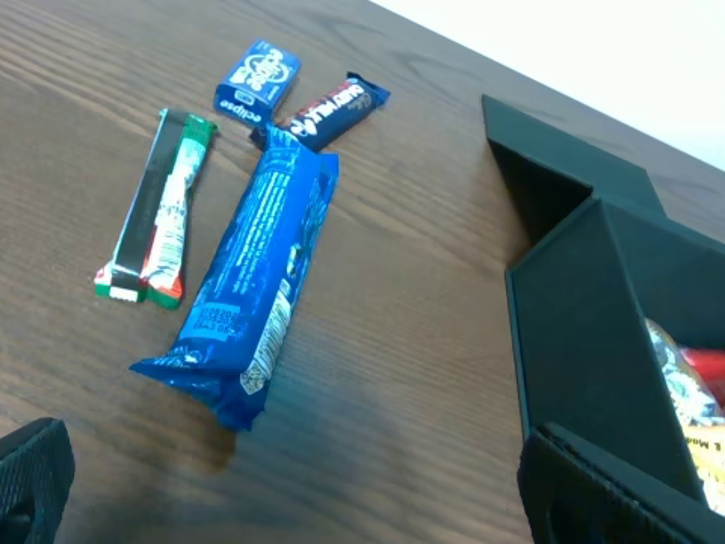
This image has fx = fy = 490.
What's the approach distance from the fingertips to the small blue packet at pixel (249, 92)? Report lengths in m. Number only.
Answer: 0.271
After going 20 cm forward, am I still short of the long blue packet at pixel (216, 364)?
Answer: No
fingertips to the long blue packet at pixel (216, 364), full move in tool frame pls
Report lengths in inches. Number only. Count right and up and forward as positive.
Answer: (-1.1, -1.6, 3.2)
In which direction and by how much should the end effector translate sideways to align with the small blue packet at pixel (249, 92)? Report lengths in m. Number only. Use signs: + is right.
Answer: -0.028
